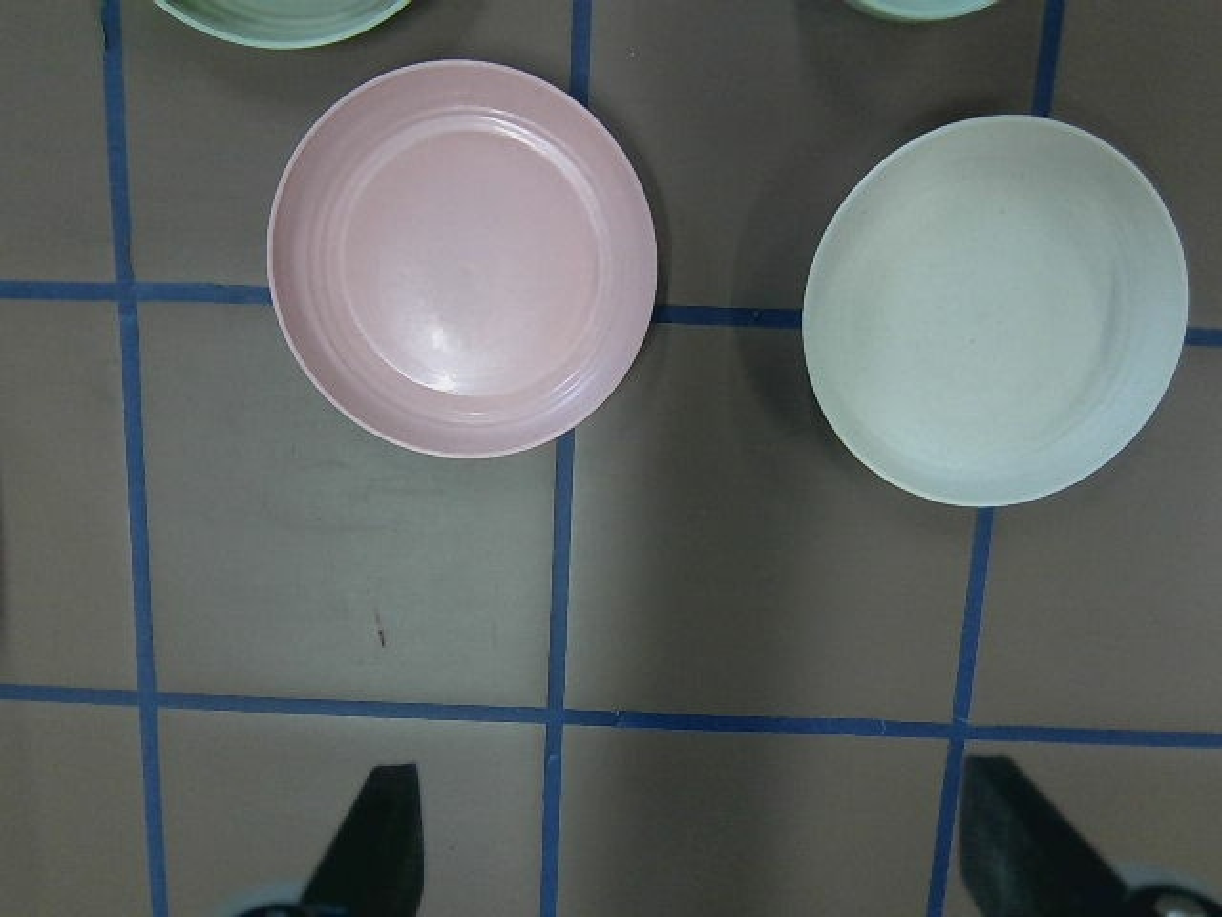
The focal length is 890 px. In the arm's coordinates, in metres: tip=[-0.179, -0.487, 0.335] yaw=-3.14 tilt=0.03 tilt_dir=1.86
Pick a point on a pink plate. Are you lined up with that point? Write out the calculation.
Pink plate: at (463, 258)
Where the gripper would land: (637, 477)
Error right in the picture ≈ -0.092 m
Error up in the picture ≈ 0.122 m
Picture right, in the arm's axes = (cos(yaw), sin(yaw)) = (cos(-3.14), sin(-3.14)) = (-1.000, -0.002)
Picture up, in the arm's axes = (-sin(yaw), cos(yaw)) = (0.002, -1.000)
Move = error right × picture right + error up × picture up = -0.092 × (-1.000, -0.002) + 0.122 × (0.002, -1.000) = (0.092, -0.122) m
Goal = tip + move = (-0.179, -0.487) + (0.092, -0.122) = (-0.087, -0.609) m
Length of the move = √(0.092² + (-0.122)²) = 0.153 m
Lined up (within 0.02 m)? 0.153 ≥ 0.02, so no
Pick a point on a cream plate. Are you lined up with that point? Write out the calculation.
Cream plate: at (988, 312)
Where the gripper would land: (637, 477)
Error right in the picture ≈ 0.189 m
Error up in the picture ≈ 0.088 m
Picture right, in the arm's axes = (cos(yaw), sin(yaw)) = (cos(-3.14), sin(-3.14)) = (-1.000, -0.002)
Picture up, in the arm's axes = (-sin(yaw), cos(yaw)) = (0.002, -1.000)
Move = error right × picture right + error up × picture up = 0.189 × (-1.000, -0.002) + 0.088 × (0.002, -1.000) = (-0.189, -0.088) m
Goal = tip + move = (-0.179, -0.487) + (-0.189, -0.088) = (-0.368, -0.575) m
Length of the move = √((-0.189)² + (-0.088)²) = 0.208 m
Lined up (within 0.02 m)? 0.208 ≥ 0.02, so no
